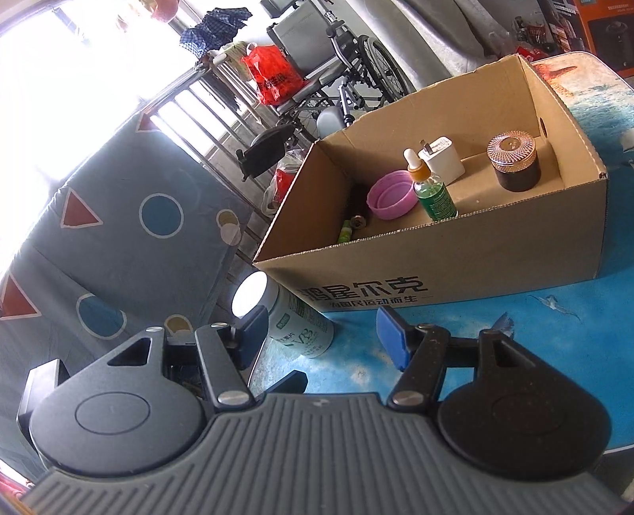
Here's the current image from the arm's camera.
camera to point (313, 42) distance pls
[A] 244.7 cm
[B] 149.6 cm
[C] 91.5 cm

[B] 149.6 cm

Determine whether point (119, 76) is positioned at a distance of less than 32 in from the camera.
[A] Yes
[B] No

[B] No

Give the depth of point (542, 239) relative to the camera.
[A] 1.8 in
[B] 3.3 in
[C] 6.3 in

[C] 6.3 in

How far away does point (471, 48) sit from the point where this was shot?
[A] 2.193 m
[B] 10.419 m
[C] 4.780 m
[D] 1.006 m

[D] 1.006 m

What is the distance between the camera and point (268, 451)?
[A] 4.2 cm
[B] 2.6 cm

[A] 4.2 cm

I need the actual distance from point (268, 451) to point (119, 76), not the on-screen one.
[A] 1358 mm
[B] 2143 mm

[B] 2143 mm

